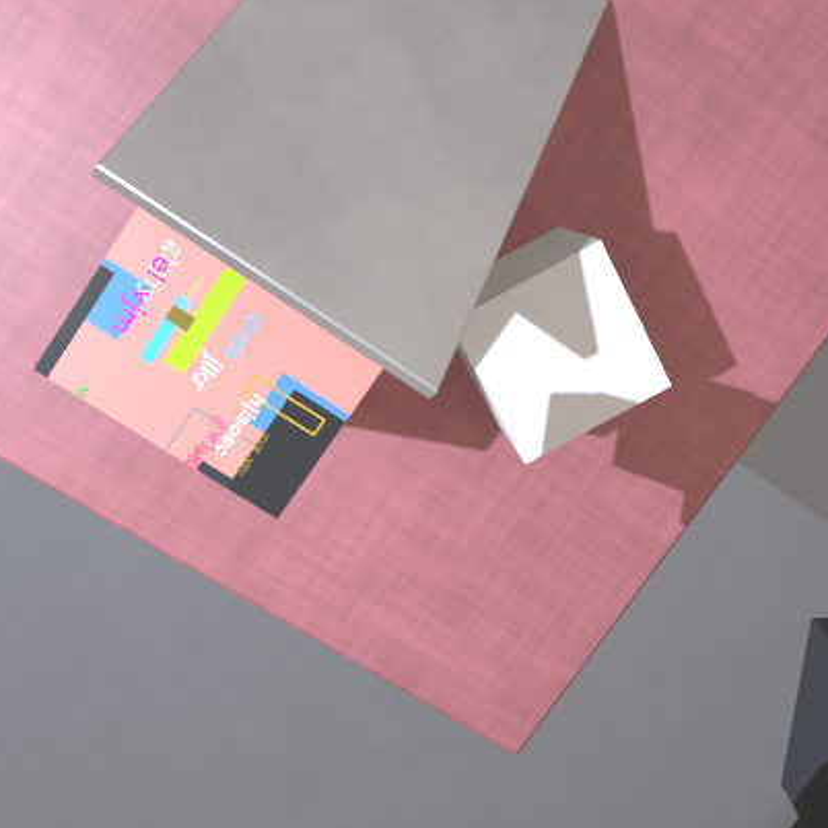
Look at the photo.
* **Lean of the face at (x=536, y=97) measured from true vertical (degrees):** 46
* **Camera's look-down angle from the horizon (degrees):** 73
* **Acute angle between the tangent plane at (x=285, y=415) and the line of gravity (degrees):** 90
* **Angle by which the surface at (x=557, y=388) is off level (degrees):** 0
